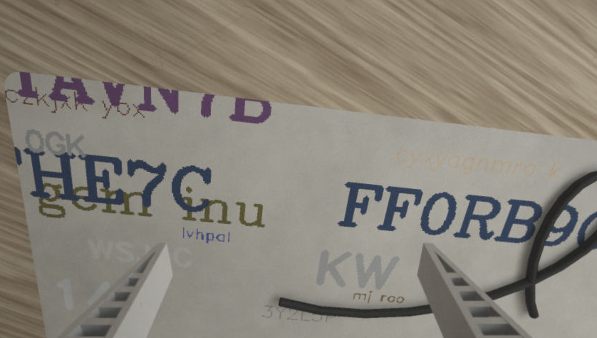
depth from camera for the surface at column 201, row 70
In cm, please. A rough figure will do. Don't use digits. eighteen centimetres
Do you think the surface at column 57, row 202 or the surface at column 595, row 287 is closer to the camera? the surface at column 57, row 202
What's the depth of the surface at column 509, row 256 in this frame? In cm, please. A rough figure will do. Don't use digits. twenty-two centimetres
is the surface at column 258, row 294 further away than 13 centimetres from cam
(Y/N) Y
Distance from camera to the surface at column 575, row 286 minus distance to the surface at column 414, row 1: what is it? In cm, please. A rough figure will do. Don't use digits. six centimetres
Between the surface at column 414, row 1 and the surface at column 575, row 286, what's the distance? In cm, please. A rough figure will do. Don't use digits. twenty-one centimetres
